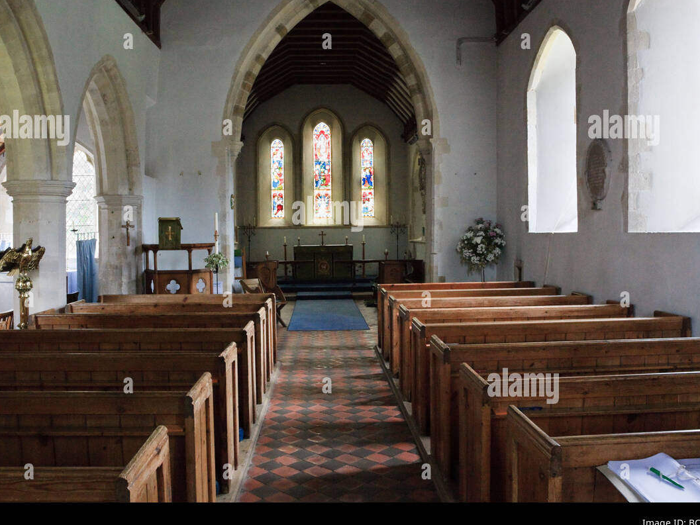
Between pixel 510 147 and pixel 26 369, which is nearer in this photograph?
pixel 26 369

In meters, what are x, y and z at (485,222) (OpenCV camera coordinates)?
(1.91, -0.57, 8.53)

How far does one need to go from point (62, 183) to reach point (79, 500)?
180 inches

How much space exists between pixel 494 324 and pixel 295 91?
11954mm

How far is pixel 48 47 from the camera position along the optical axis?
514cm

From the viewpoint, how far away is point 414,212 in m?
14.2

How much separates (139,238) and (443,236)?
427cm

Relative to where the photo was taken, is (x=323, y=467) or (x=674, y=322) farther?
(x=674, y=322)

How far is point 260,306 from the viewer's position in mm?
5367

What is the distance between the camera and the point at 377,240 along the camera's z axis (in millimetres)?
15105

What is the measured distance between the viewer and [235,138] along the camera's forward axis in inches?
345

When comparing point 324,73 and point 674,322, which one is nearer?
point 674,322

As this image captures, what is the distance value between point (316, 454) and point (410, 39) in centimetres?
677

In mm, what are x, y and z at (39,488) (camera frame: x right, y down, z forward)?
(-780, 568, 1494)

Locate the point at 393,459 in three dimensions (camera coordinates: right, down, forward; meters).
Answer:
(0.24, 1.12, 3.46)

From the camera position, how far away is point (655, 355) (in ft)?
10.6

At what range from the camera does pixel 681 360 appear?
322cm

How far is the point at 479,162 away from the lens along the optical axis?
28.9ft

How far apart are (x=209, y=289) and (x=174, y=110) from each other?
282 centimetres

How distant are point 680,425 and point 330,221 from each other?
12889 mm

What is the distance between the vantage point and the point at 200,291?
772 cm

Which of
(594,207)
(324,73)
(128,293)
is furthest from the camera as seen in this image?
(324,73)
